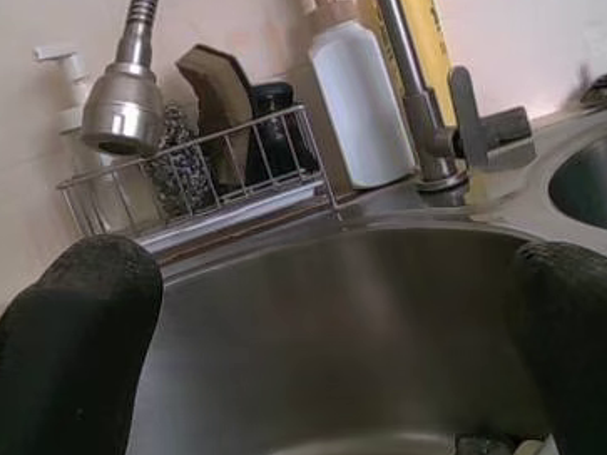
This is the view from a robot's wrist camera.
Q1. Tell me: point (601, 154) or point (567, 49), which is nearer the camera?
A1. point (601, 154)

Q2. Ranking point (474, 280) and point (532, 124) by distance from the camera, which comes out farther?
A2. point (532, 124)

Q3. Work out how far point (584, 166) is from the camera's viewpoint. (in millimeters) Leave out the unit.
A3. 487

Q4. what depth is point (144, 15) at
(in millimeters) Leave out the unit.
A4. 351

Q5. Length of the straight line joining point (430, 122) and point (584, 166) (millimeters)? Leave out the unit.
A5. 115

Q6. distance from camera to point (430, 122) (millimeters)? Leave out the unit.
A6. 481

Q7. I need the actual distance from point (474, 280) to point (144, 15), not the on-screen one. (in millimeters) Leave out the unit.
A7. 241

